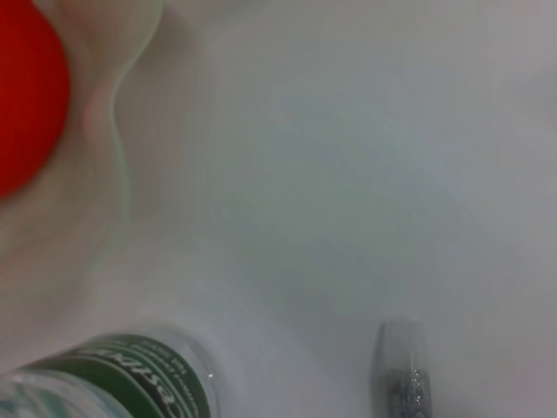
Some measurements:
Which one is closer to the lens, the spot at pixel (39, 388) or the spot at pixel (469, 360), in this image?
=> the spot at pixel (39, 388)
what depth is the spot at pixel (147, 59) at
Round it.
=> approx. 21 centimeters
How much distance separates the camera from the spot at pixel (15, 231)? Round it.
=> approx. 21 centimeters
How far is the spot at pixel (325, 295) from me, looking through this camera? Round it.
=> approx. 20 centimeters
